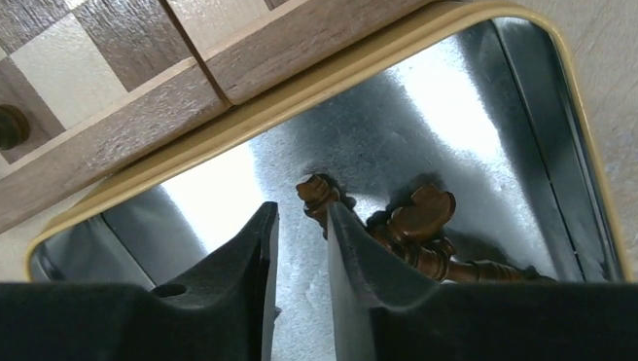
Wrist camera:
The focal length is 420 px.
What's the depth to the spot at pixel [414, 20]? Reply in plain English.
The depth of the spot at pixel [414, 20] is 5.0 in.

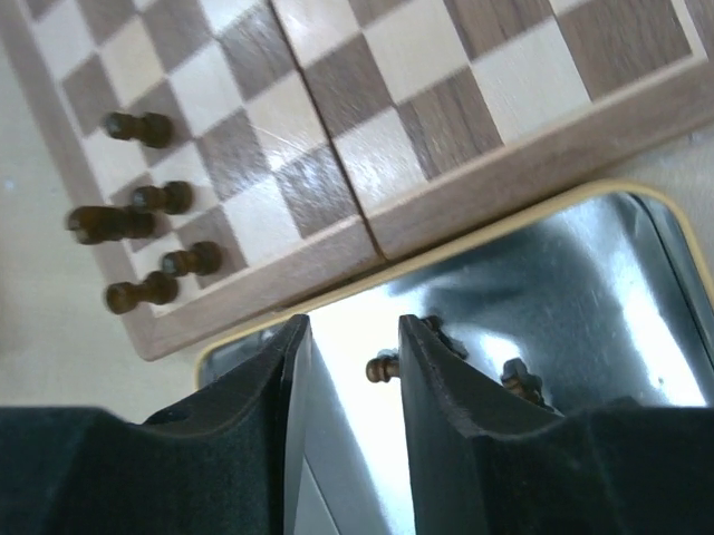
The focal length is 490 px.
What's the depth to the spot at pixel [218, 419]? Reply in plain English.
The depth of the spot at pixel [218, 419] is 2.7 in.

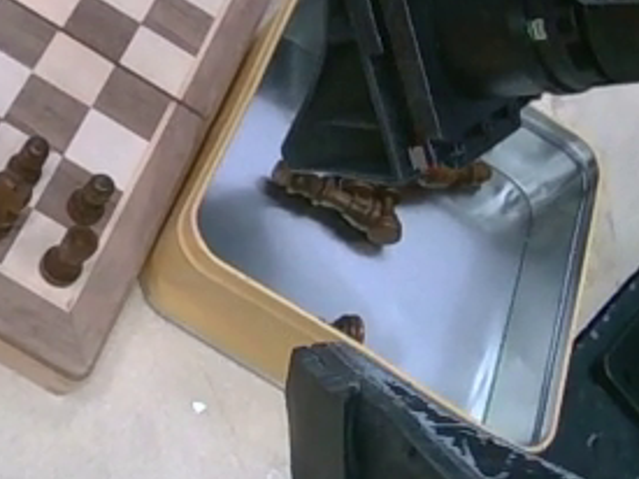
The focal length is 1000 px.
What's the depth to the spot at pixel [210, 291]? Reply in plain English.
The depth of the spot at pixel [210, 291] is 16.3 in.

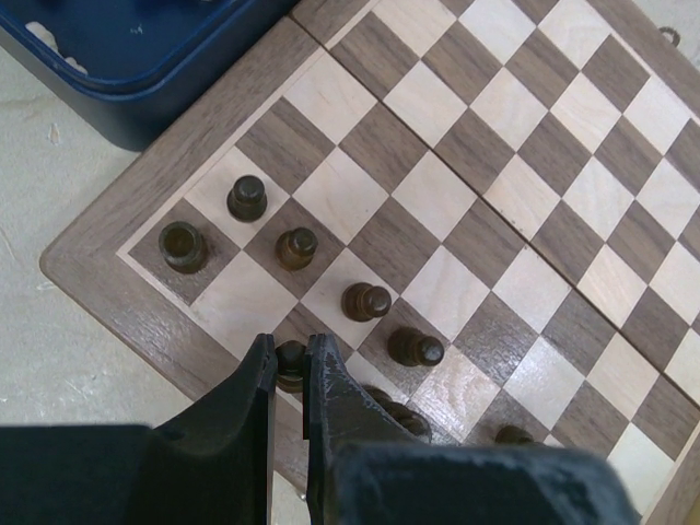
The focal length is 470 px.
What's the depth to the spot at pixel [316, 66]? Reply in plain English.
The depth of the spot at pixel [316, 66] is 7.8 in.

